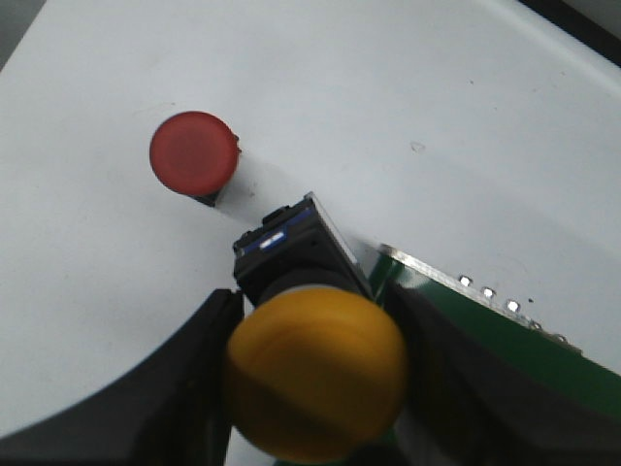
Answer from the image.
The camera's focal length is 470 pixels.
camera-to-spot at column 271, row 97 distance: 29.2cm
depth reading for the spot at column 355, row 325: 9.3cm
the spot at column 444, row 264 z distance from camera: 30.4cm
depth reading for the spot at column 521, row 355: 23.4cm
